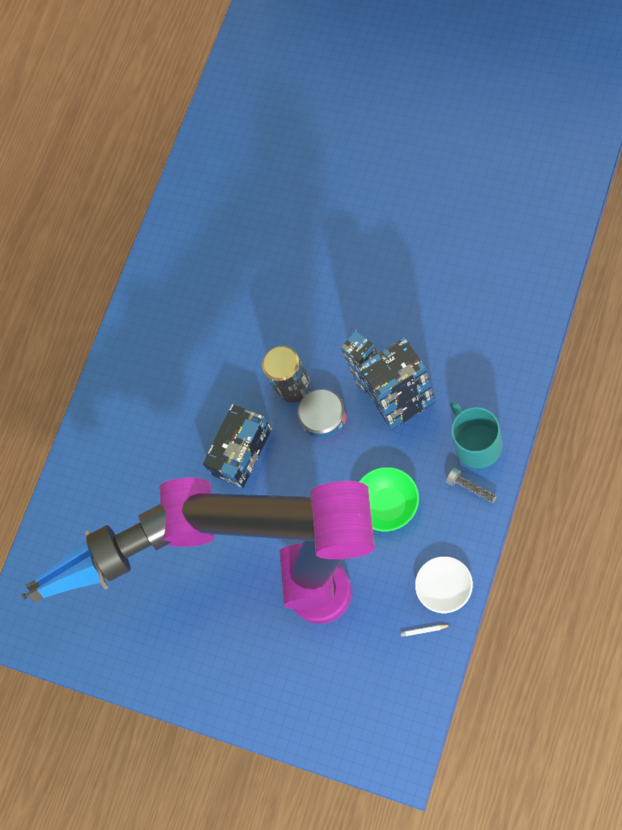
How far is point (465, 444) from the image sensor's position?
2.29 m

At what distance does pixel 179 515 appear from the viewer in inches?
80.41

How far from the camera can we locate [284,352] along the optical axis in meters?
2.28

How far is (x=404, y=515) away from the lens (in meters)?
2.26

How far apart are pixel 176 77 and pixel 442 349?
1536 mm

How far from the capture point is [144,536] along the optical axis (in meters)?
2.06

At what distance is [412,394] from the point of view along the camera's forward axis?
2234mm

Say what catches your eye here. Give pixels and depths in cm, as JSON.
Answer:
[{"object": "pencil", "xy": [423, 630], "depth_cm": 218.9}]

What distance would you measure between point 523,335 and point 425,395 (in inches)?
8.77

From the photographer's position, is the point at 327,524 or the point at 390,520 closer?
the point at 327,524

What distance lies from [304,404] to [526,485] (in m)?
0.83

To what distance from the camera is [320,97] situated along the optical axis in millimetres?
2583

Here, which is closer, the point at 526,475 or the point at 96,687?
the point at 96,687

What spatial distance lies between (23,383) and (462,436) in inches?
56.00

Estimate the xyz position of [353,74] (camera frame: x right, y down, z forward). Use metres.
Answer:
(0.084, -0.676, 2.586)

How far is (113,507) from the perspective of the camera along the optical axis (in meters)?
2.37

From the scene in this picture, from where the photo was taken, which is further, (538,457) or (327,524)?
(538,457)

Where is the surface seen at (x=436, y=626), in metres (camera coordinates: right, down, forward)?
(0.211, 0.355, 2.187)
